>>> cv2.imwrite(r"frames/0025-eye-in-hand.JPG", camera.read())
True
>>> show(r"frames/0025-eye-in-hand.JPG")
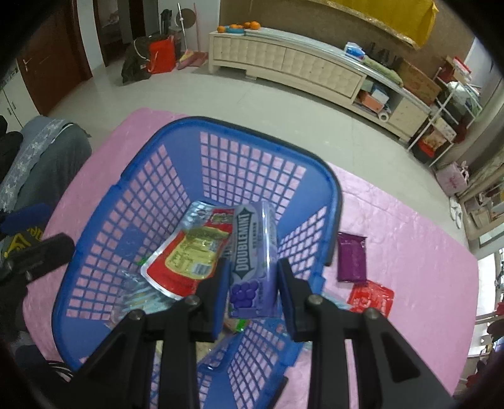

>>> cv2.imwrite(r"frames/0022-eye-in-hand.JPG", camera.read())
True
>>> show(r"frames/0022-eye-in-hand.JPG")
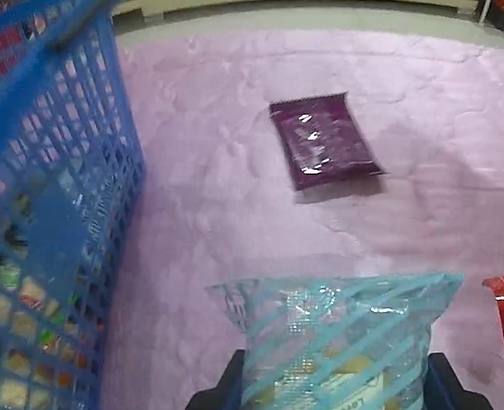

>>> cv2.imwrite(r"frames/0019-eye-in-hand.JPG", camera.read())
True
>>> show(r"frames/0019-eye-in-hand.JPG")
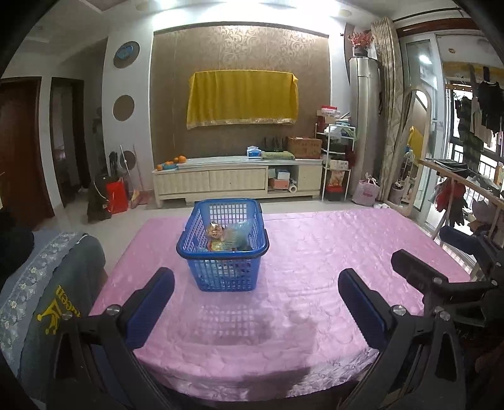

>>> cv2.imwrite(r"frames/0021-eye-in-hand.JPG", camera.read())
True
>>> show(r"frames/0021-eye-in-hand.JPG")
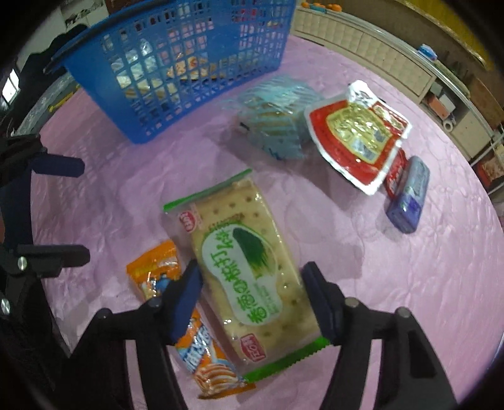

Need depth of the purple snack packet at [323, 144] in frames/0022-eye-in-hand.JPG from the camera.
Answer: 21.4 cm
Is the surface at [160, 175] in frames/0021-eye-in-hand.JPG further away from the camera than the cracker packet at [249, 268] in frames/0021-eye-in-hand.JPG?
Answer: yep
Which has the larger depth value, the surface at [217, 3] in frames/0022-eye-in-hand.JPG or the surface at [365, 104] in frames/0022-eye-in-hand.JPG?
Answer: the surface at [217, 3] in frames/0022-eye-in-hand.JPG
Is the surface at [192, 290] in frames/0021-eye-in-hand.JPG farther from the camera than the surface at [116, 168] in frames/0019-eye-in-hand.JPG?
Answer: nope
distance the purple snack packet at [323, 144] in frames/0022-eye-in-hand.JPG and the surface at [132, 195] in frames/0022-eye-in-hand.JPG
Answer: 11.5 cm
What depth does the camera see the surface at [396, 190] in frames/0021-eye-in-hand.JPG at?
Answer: 12.8 cm
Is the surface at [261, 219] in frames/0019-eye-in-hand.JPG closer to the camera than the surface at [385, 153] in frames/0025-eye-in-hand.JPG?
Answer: yep
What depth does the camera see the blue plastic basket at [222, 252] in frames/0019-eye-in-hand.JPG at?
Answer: 32.2 cm
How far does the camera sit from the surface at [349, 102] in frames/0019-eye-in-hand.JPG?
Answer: 173.9 cm
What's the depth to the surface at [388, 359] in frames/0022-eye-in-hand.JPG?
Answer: 8.9 cm
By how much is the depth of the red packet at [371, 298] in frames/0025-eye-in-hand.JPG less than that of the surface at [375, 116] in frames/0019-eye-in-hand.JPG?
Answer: 134.1 cm
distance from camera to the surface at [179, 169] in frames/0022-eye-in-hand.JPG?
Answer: 22.1 cm
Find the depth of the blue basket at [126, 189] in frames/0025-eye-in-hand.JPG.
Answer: 13.6 cm
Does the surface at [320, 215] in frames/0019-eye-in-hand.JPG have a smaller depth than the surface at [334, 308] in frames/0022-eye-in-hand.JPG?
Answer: nope
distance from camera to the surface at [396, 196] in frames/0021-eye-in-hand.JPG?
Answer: 12.3 cm
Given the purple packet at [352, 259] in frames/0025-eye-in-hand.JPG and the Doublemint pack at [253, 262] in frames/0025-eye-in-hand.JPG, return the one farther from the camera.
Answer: the purple packet
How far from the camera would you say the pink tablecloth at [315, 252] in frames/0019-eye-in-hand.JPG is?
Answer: 51.3 cm
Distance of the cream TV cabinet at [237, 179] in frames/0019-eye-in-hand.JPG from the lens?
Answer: 174.9 cm
